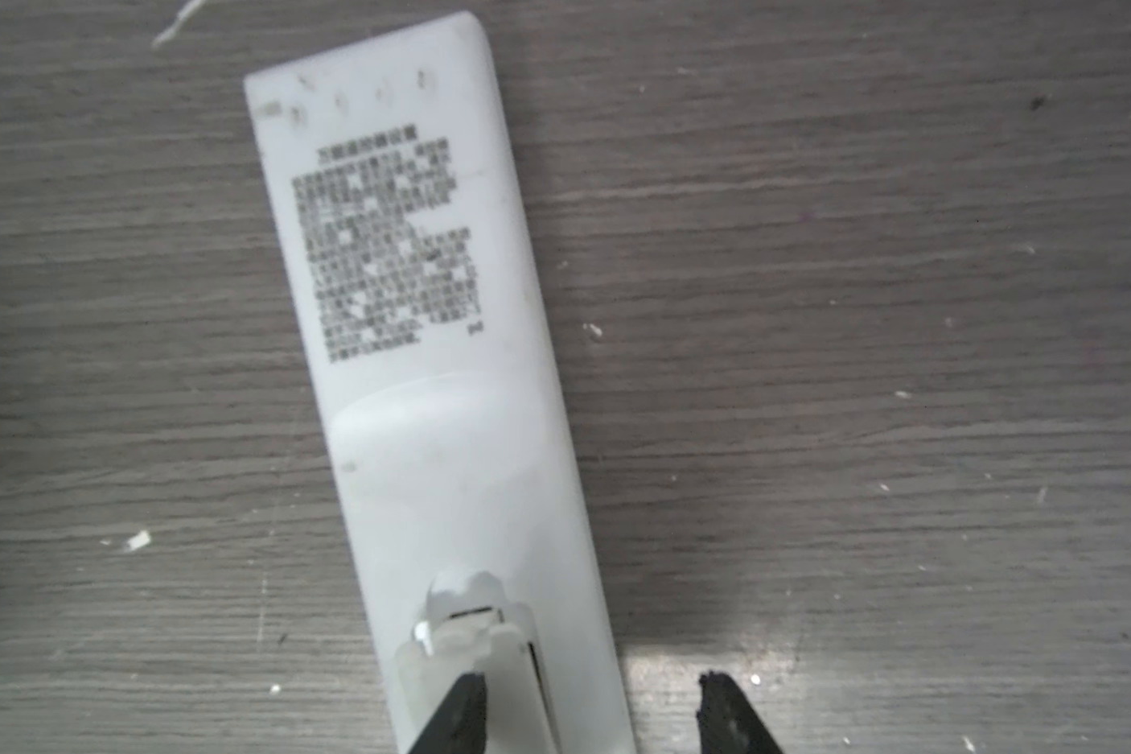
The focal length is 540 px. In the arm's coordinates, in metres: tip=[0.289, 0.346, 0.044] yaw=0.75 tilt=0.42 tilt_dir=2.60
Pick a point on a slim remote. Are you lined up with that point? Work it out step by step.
Slim remote: pixel (436, 405)
Going straight down, the gripper lands at: (601, 651)
Error right in the image: about -0.031 m
Error up in the image: about 0.047 m
Image right, in the arm's axes = (cos(yaw), sin(yaw)) = (cos(0.75), sin(0.75)) = (0.732, 0.682)
Image up, in the arm's axes = (-sin(yaw), cos(yaw)) = (-0.682, 0.732)
Move = error right * image right + error up * image up = -0.031 * (0.732, 0.682) + 0.047 * (-0.682, 0.732) = (-0.055, 0.013) m
New position = tip + move = (0.289, 0.346) + (-0.055, 0.013) = (0.234, 0.359) m
Distance to move = sqrt((-0.055)^2 + 0.013^2) = 0.057 m
Lined up (within 0.02 m)? 0.057 >= 0.02, so no
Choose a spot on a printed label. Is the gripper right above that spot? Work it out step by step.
Printed label: pixel (388, 238)
Going straight down, the gripper lands at: (601, 651)
Error right in the image: about -0.041 m
Error up in the image: about 0.078 m
Image right, in the arm's axes = (cos(yaw), sin(yaw)) = (cos(0.75), sin(0.75)) = (0.732, 0.682)
Image up, in the arm's axes = (-sin(yaw), cos(yaw)) = (-0.682, 0.732)
Move = error right * image right + error up * image up = -0.041 * (0.732, 0.682) + 0.078 * (-0.682, 0.732) = (-0.083, 0.029) m
New position = tip + move = (0.289, 0.346) + (-0.083, 0.029) = (0.206, 0.375) m
Distance to move = sqrt((-0.083)^2 + 0.029^2) = 0.088 m
Lined up (within 0.02 m)? 0.088 >= 0.02, so no
